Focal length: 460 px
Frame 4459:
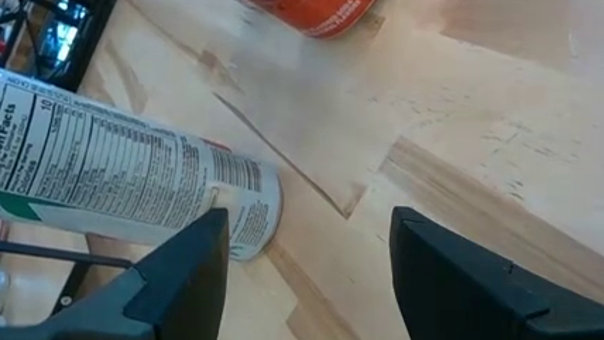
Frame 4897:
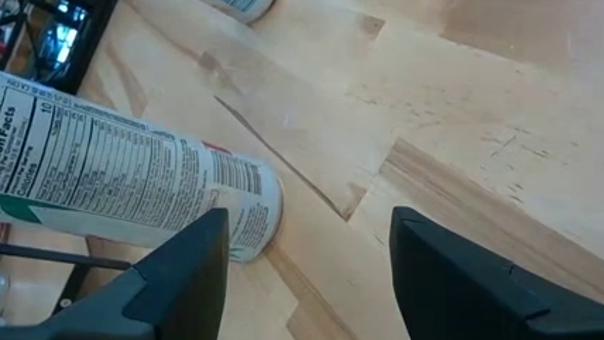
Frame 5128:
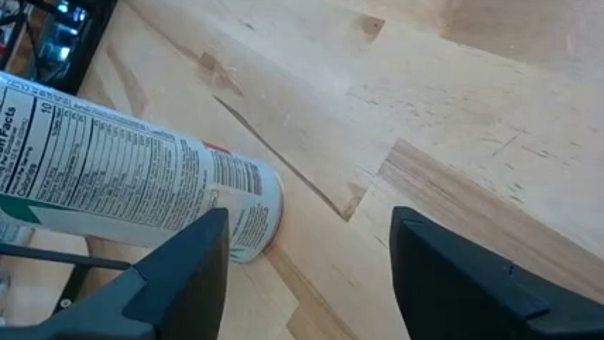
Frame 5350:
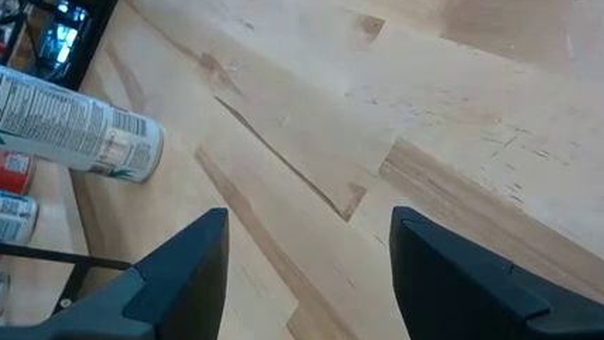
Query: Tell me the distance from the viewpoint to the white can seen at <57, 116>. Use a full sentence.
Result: The distance from the camera to the white can seen at <57, 116> is 31.3 centimetres.
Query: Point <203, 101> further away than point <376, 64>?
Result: yep
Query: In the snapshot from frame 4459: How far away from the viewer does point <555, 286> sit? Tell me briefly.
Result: The z-distance from the camera to point <555, 286> is 7.0 centimetres.
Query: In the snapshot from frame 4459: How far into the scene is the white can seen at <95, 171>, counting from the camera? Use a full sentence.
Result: The distance from the camera to the white can seen at <95, 171> comes out to 17.5 centimetres.
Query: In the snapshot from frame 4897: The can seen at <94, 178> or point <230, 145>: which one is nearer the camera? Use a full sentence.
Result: When the can seen at <94, 178> and point <230, 145> are compared by distance to the camera, the closer is the can seen at <94, 178>.
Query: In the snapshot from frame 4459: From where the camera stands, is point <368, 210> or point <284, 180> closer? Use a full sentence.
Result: Of the two, point <368, 210> and point <284, 180>, the one nearest the camera is point <368, 210>.
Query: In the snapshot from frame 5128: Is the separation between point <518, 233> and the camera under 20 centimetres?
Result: yep
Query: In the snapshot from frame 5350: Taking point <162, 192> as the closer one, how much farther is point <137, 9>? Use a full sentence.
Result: Compared with point <162, 192>, point <137, 9> is farther from the lens by 19.2 centimetres.
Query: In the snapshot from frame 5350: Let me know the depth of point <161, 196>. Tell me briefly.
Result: The distance between the lens and point <161, 196> is 35.6 centimetres.
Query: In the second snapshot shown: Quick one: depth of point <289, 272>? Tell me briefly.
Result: Point <289, 272> is at a depth of 22.9 centimetres.
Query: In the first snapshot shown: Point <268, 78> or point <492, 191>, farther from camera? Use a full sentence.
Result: Depth comparison of point <268, 78> and point <492, 191>: the farther is point <268, 78>.
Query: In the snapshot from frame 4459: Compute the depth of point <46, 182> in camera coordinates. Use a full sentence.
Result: The distance from the camera to point <46, 182> comes out to 16.5 centimetres.
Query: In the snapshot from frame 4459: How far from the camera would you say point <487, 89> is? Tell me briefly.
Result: From the lens, point <487, 89> is about 17.5 centimetres away.
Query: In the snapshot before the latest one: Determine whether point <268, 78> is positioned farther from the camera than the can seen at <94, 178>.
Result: yep
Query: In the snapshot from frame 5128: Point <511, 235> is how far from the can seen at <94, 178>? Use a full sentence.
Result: As the crow flies, the can seen at <94, 178> to point <511, 235> is 15.3 centimetres.
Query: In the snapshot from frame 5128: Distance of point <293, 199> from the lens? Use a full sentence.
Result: By my estimate, point <293, 199> is 24.1 centimetres from the camera.
